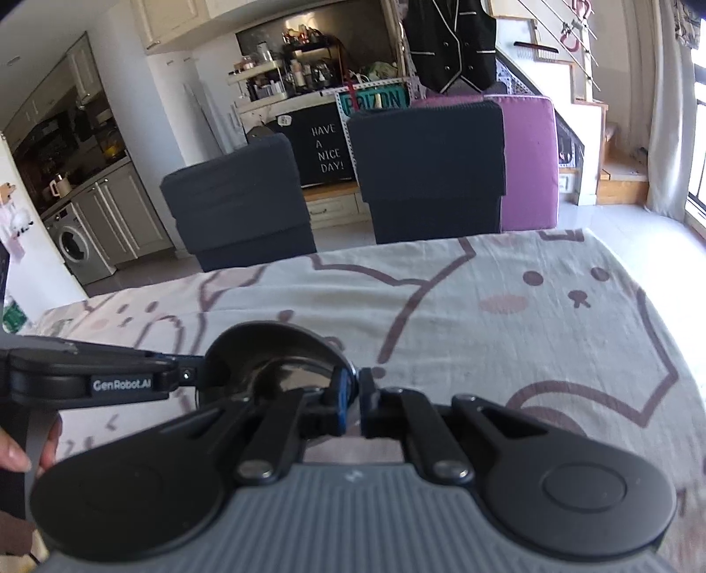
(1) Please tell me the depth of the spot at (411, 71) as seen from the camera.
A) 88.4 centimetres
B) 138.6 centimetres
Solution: B
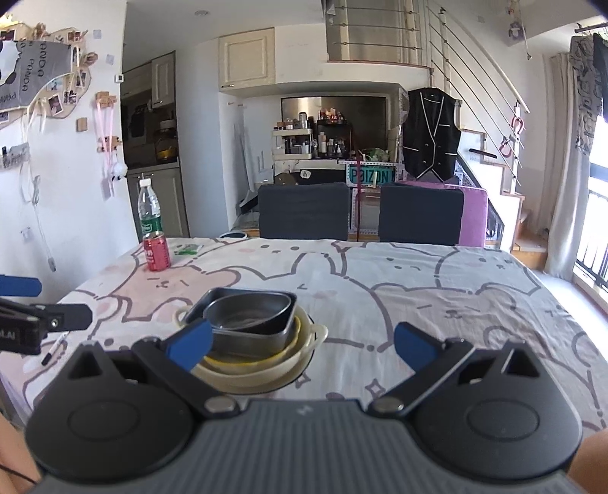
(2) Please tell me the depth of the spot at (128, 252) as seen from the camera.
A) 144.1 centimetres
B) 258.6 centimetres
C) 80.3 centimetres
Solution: C
